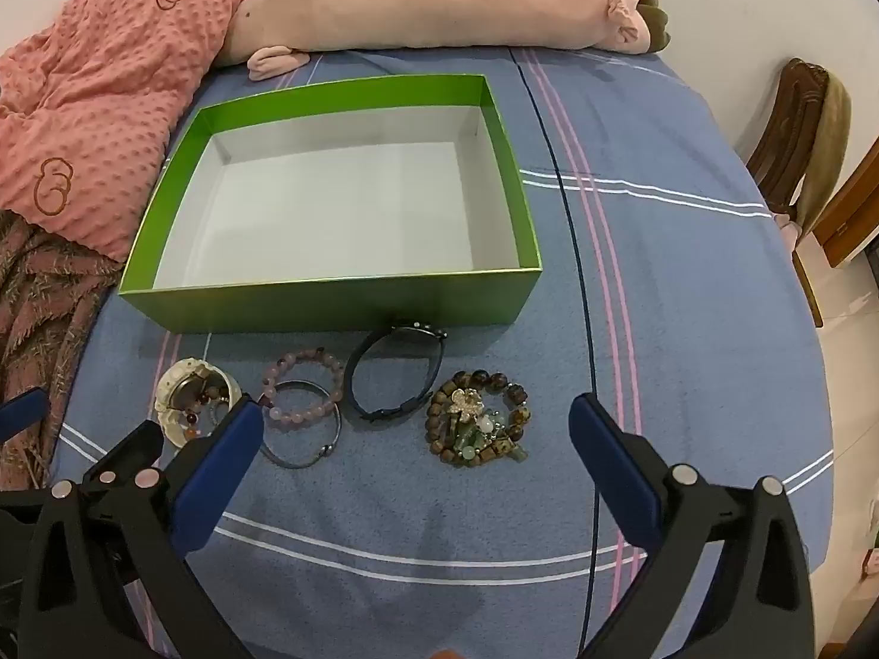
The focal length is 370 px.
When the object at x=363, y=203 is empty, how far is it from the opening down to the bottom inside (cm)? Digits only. 6.9
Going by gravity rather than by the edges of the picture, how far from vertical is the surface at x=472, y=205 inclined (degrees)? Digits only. 85
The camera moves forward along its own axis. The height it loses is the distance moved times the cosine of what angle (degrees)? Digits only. 21
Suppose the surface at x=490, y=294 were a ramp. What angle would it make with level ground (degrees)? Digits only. 88
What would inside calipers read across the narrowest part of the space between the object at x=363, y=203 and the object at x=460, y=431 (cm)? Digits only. 3.2
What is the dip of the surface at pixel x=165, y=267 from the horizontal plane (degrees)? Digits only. 90
